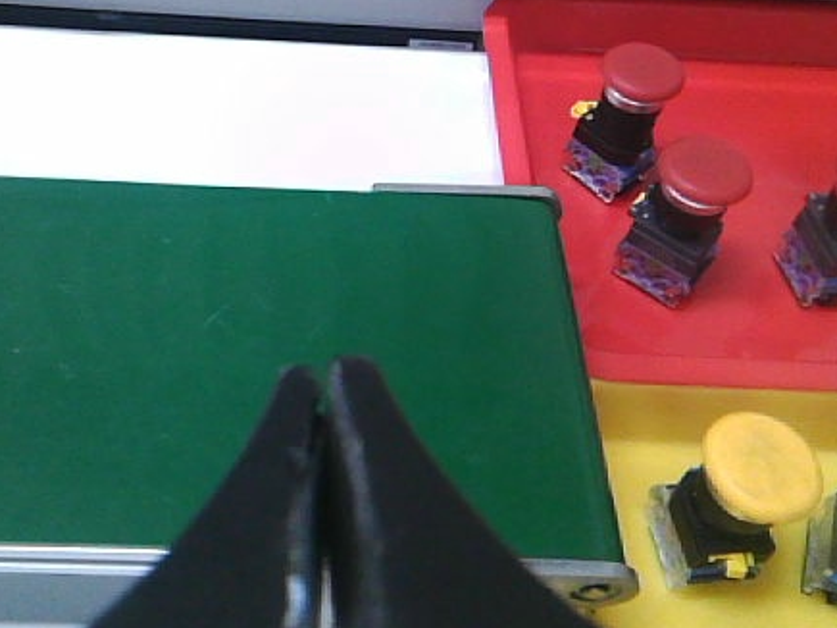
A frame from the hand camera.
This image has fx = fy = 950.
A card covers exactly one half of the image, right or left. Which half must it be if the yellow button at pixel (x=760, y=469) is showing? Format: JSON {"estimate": "left"}
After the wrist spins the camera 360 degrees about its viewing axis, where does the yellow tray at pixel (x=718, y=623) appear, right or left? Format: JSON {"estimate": "right"}
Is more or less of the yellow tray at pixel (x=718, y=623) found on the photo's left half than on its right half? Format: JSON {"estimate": "less"}
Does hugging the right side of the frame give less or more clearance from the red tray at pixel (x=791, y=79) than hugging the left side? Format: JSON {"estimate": "less"}
